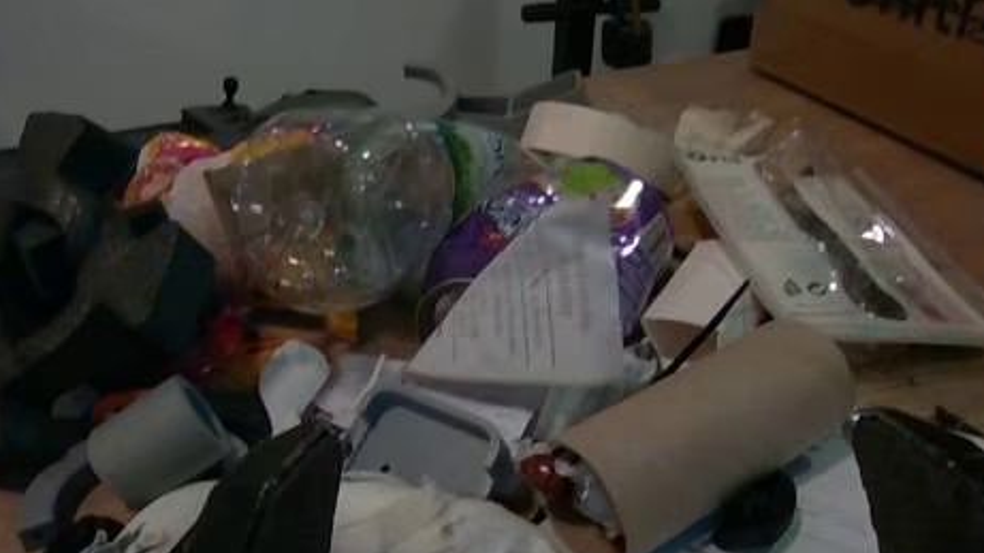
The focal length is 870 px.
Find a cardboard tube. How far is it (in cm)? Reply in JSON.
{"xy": [696, 436], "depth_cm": 23.3}
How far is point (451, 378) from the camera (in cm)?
25.9
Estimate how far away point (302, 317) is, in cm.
32.4
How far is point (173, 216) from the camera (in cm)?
30.0
